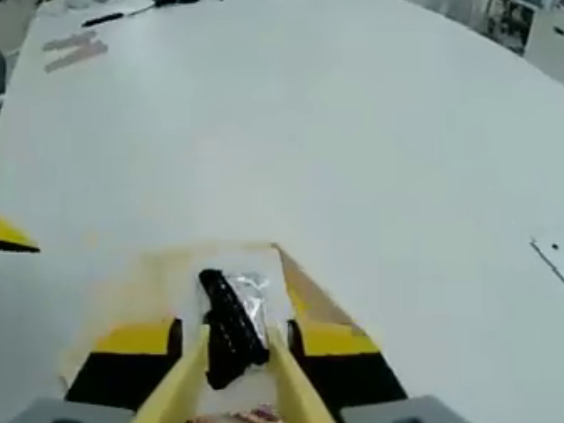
Prompt: Where along the depth axis is the surface at <330, 109>, counting from the camera, in millimeters?
Response: 494

Prompt: From this vantage point, how far off is the surface at <414, 96>, in millimeters?
Response: 538

Prompt: Range to the surface at <492, 278>, in millimeters?
Response: 314

Prompt: What depth would a depth sensor at the camera report for the surface at <511, 236>, in millimeters?
Response: 349

Prompt: How far off is the surface at <456, 246> from whoever took this picture, in millimeters?
Response: 340

Prompt: What's the distance to the surface at <128, 291> from the camera position, in millimeters?
Response: 287

Prompt: how far between the surface at <492, 278> and the surface at <57, 5>
Give it in millimeters.
Response: 1516

Prompt: Straight-line distance, the surface at <511, 236> to the surface at <128, 291>, in millimeters?
Response: 408

